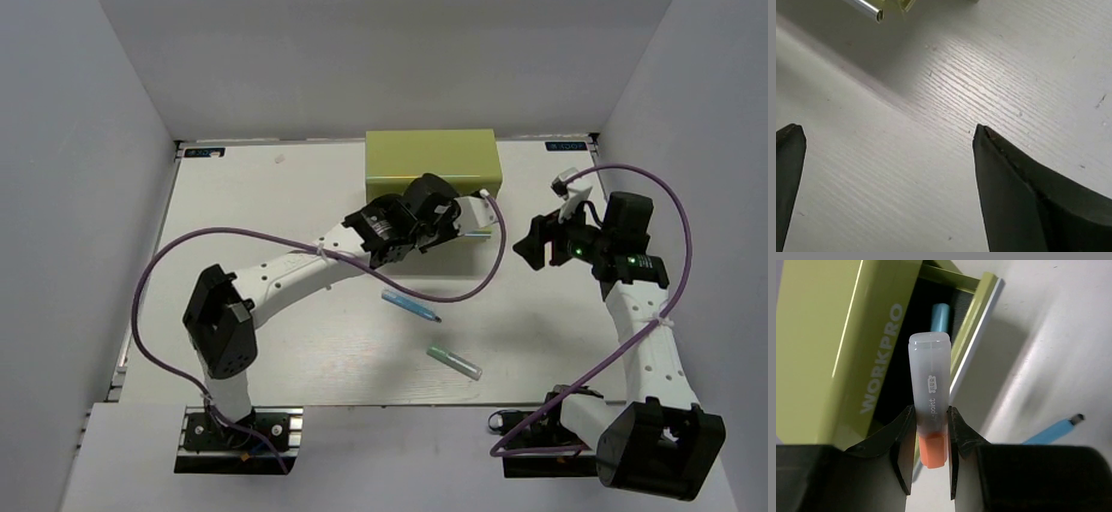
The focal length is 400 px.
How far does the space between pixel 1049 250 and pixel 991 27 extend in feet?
0.941

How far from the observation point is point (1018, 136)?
0.336m

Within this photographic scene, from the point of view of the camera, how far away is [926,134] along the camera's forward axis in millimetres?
337

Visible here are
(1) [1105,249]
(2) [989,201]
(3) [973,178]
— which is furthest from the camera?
(3) [973,178]

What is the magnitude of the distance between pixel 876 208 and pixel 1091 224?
28.1 cm

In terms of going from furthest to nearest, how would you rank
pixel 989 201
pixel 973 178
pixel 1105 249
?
pixel 973 178 → pixel 989 201 → pixel 1105 249

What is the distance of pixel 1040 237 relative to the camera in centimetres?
8.4

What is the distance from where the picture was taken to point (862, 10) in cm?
21.5

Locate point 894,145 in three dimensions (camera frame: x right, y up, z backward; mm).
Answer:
(-41, -16, -336)

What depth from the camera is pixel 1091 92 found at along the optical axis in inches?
13.34

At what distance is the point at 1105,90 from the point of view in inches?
13.34

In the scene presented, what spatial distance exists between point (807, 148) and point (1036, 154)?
190 mm

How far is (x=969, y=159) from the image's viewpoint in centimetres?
33.4

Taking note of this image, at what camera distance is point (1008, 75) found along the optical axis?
1.117ft

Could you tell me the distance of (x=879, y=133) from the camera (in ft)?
1.106

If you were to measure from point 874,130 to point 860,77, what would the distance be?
0.155 ft

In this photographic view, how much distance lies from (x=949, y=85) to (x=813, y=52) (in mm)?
124

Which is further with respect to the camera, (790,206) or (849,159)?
(849,159)

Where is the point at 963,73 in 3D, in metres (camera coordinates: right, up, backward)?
(0.016, 0.045, -0.341)

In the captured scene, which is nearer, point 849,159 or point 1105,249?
point 1105,249

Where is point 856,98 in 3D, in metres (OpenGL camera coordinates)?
(-0.075, 0.024, -0.340)

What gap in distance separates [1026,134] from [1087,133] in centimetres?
4.9
